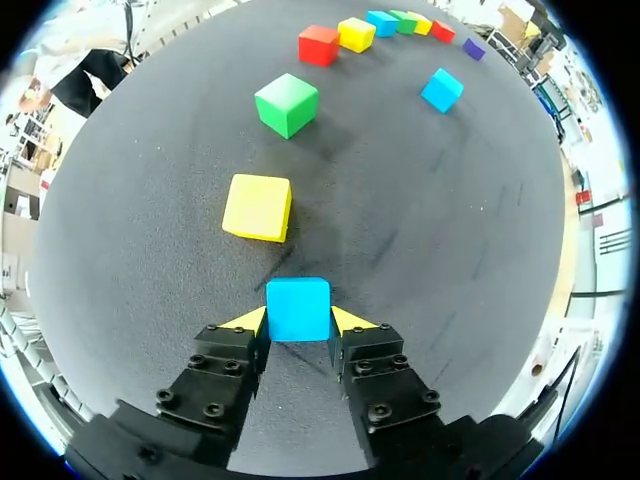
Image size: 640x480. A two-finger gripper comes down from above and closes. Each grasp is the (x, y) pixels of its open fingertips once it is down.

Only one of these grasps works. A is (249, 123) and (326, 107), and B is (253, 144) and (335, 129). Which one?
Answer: A

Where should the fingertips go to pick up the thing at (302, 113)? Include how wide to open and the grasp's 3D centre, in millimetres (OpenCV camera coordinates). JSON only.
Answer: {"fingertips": [[243, 137], [328, 94]], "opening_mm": 72, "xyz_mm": [-13, -85, 131]}

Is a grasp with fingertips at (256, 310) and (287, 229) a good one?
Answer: No

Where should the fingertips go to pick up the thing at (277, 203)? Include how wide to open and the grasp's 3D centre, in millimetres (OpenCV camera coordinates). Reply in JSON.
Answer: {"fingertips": [[223, 209], [308, 220]], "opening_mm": 52, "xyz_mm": [-25, -11, 121]}

